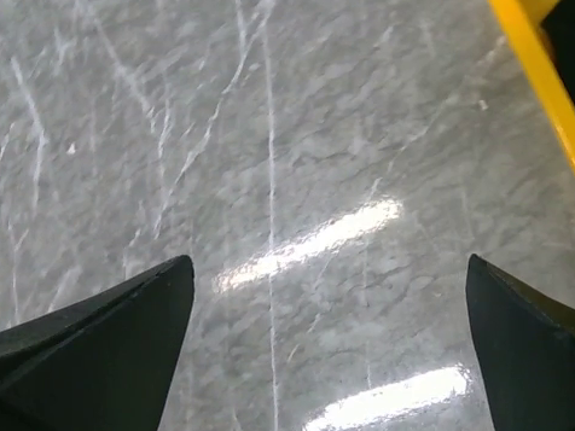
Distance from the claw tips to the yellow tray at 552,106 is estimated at 15 centimeters.
